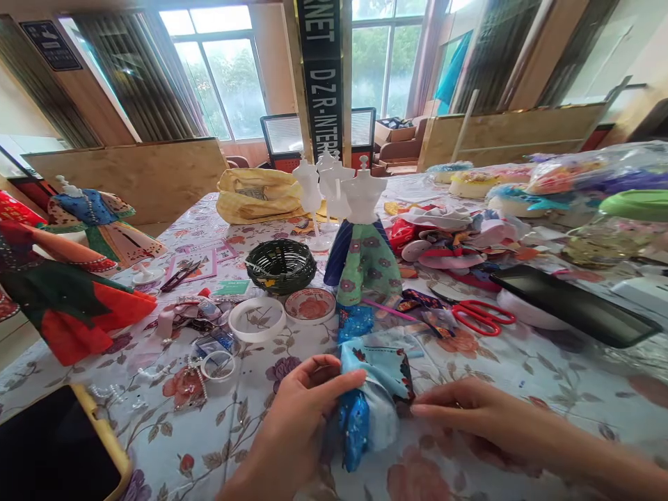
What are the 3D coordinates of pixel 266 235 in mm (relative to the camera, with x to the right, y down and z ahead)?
(-193, -56, 619)

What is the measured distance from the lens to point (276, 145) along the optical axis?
2.67 meters

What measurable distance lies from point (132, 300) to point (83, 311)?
5.4cm

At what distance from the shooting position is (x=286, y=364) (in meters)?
0.27

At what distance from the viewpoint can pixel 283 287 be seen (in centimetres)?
34.9

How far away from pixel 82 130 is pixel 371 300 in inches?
124.20

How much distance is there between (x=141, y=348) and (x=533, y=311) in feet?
1.80

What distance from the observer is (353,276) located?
32.4 cm

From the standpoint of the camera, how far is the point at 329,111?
6.664ft

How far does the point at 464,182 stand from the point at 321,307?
73.9 cm

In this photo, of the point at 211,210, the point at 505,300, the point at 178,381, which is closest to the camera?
the point at 178,381

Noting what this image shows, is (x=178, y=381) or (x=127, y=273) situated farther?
(x=127, y=273)

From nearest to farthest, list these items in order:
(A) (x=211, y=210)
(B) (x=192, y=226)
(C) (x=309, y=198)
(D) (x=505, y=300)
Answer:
1. (D) (x=505, y=300)
2. (C) (x=309, y=198)
3. (B) (x=192, y=226)
4. (A) (x=211, y=210)

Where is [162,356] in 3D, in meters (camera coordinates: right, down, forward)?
(-0.237, 0.196, 0.284)

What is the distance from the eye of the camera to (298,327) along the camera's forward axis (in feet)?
1.07

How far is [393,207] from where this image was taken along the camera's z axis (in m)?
0.72

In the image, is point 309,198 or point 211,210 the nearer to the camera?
point 309,198

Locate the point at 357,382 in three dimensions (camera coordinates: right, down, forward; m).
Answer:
(0.020, 0.156, 0.197)

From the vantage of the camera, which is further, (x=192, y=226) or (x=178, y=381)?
(x=192, y=226)

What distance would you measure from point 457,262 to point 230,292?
40.8cm

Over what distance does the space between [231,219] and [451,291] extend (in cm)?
63.5

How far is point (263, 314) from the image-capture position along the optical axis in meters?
0.35

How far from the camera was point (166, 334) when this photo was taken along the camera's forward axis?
31.5cm
